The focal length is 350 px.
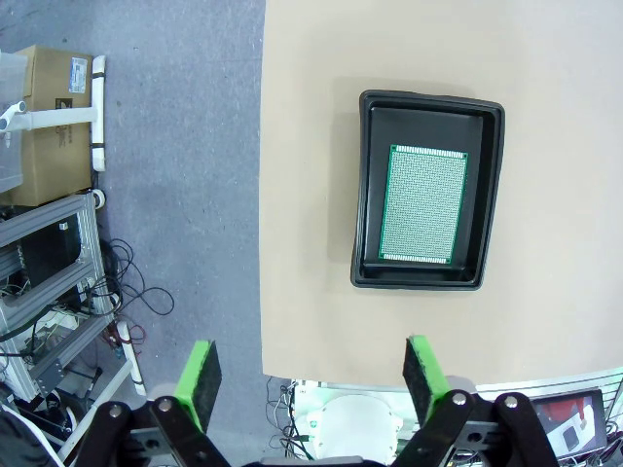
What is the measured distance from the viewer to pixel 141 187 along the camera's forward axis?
1.306 meters

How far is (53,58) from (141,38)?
36.5 centimetres

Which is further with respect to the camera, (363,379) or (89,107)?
(89,107)

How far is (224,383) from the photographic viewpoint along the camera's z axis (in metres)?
1.610

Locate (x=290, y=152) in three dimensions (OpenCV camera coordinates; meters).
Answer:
(-0.022, -0.085, 0.342)

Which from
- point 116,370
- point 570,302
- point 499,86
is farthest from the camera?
point 116,370

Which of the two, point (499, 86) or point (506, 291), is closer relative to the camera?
point (499, 86)

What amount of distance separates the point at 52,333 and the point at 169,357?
2.117 ft

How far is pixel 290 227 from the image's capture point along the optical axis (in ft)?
1.209

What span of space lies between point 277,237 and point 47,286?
1.142 m

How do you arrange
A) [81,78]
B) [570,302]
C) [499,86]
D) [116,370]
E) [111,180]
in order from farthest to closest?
[116,370], [111,180], [81,78], [570,302], [499,86]

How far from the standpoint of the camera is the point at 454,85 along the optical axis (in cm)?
30.3

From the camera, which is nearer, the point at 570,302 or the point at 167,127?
the point at 570,302

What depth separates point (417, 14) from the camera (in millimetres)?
284

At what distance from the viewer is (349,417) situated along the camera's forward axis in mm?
557

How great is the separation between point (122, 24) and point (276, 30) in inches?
49.49

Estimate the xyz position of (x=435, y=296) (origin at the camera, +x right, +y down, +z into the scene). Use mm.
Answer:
(140, 67, 379)

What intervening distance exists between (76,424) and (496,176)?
2224 mm

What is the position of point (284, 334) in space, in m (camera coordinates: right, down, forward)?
(-0.034, 0.118, 0.415)

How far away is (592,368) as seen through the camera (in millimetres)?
394

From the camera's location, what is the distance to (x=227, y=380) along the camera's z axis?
5.254 feet

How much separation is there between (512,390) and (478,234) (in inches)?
18.38

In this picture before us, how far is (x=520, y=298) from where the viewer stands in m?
0.369
